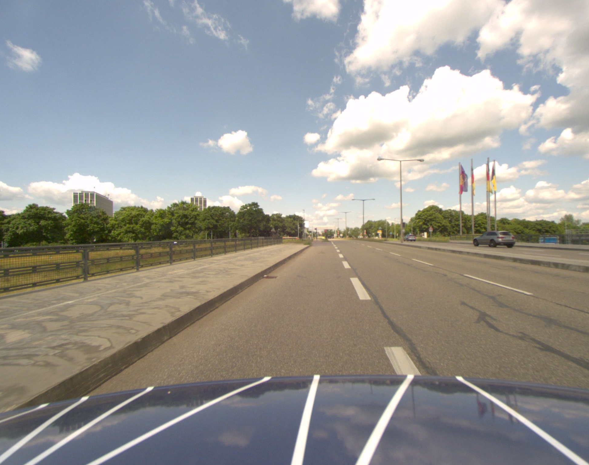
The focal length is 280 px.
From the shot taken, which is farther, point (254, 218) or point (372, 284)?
point (254, 218)

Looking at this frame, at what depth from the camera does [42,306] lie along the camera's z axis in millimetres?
6251

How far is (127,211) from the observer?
7967 centimetres

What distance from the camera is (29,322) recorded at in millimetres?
5176

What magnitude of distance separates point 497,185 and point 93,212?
4150 inches

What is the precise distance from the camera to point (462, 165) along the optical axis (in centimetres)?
6694

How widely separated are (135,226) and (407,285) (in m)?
81.7

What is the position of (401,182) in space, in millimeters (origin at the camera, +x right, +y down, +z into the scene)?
(13184, -6042, 32745)

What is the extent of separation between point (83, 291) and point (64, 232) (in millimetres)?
93473

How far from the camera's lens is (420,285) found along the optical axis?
26.8ft

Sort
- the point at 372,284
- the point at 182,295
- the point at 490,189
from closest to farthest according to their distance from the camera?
the point at 182,295, the point at 372,284, the point at 490,189

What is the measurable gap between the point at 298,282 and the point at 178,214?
2852 inches

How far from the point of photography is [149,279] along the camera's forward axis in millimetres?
9640

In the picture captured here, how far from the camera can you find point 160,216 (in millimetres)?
77624

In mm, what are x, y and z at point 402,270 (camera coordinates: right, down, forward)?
(4774, 1646, 11689)

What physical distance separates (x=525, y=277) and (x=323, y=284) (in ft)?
22.1

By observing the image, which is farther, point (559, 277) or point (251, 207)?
point (251, 207)

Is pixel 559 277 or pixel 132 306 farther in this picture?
pixel 559 277

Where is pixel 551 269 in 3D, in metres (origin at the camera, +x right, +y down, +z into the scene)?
(9.35, 1.34, 9.25)

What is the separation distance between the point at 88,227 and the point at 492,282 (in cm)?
9189

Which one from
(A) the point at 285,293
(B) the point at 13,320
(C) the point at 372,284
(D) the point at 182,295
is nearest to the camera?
(B) the point at 13,320

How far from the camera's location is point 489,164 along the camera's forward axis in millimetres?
62793

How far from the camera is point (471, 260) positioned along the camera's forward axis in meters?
13.9
